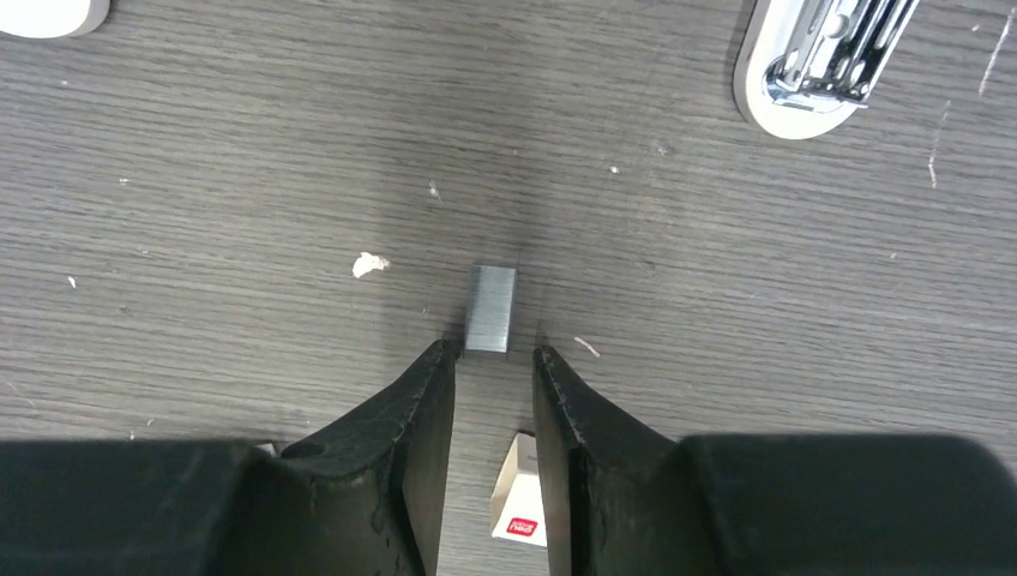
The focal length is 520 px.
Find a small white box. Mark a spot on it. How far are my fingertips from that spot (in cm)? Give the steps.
Where the fingertips would meet: pixel (492, 357), depth ≈ 14.9 cm
Small white box: pixel (517, 504), depth ≈ 15.4 cm
Ahead = object depth − fingertip depth = 15.4 − 14.9 = 0.5 cm
Right of the fingertips ≈ 0.7 cm
Down from the fingertips ≈ 4.5 cm
Total distance = √(ahead² + right² + down²) = √(0.5² + 0.7² + 4.5²) = 4.6 cm
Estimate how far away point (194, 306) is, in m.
0.14
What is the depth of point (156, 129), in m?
0.12
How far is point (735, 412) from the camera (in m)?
0.16
